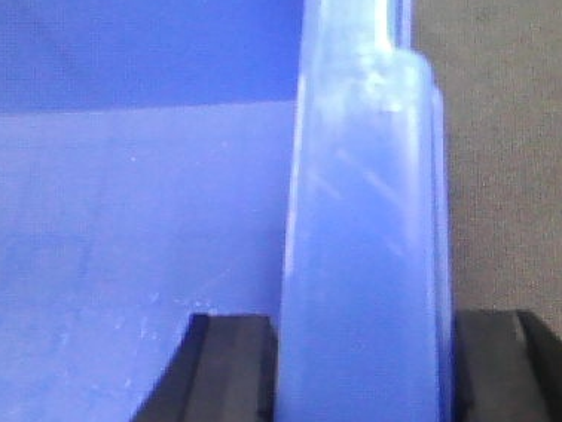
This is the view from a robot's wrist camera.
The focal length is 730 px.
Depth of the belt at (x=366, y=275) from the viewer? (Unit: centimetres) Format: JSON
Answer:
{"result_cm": 10.4}
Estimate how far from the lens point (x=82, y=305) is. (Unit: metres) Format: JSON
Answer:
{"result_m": 0.307}
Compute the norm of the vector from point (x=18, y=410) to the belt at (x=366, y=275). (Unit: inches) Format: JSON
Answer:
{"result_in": 9.0}
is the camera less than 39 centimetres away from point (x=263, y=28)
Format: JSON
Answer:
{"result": true}
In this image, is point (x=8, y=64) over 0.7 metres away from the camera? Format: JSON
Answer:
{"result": false}
